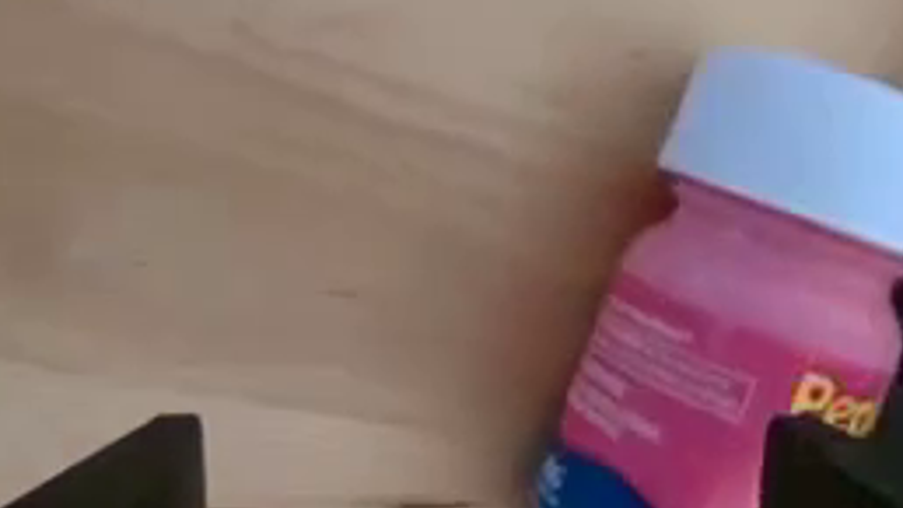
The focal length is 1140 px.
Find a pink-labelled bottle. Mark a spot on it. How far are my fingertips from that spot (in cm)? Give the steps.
Where the fingertips would meet: at (499, 455), depth ≈ 10.9 cm
Pink-labelled bottle: at (743, 383), depth ≈ 14.0 cm
Ahead = object depth - fingertip depth = 14.0 - 10.9 = 3.1 cm
Right of the fingertips ≈ 3.3 cm
Down from the fingertips ≈ -0.4 cm
Distance = √(ahead² + right² + down²) = √(3.1² + 3.3² + (-0.4)²) = 4.5 cm
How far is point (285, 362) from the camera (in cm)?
15.3
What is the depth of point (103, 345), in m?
0.14
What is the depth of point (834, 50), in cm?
17.1
